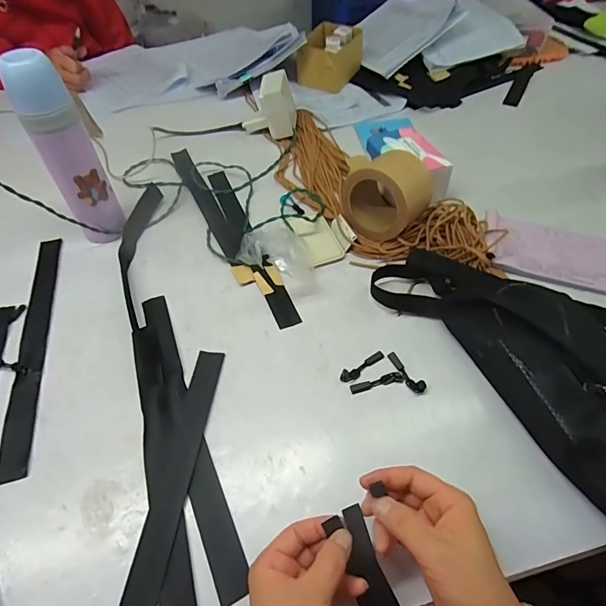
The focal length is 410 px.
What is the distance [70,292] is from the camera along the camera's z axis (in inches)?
21.95

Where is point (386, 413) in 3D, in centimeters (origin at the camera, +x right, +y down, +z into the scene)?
(9.1, 12.0, 45.2)

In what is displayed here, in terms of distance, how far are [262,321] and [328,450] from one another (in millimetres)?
179

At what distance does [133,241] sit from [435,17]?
2.579 feet

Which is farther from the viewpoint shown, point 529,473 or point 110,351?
point 110,351

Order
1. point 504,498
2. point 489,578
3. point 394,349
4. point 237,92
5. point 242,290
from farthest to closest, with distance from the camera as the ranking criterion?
point 237,92
point 242,290
point 394,349
point 504,498
point 489,578

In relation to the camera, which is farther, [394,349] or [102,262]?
[102,262]

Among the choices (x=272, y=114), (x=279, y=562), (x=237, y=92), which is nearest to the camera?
(x=279, y=562)

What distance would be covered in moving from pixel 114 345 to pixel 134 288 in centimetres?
8.8

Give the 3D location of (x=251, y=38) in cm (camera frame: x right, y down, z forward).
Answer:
(-12.3, -63.3, 98.8)

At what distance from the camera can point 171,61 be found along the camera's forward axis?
95.6cm

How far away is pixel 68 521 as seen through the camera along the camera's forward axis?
387mm

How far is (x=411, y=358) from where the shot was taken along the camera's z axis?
19.31 inches

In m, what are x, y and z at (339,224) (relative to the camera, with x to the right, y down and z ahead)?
(0.053, -0.115, 0.605)

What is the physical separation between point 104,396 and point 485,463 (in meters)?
0.414

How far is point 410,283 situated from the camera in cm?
56.2

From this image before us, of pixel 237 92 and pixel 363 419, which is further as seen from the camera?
pixel 237 92

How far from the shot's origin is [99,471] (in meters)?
0.414

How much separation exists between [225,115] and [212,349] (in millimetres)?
571

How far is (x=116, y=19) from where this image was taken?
117.1cm

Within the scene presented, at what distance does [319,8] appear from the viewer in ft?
6.408

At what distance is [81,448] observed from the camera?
427mm

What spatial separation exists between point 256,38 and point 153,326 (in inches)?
31.97
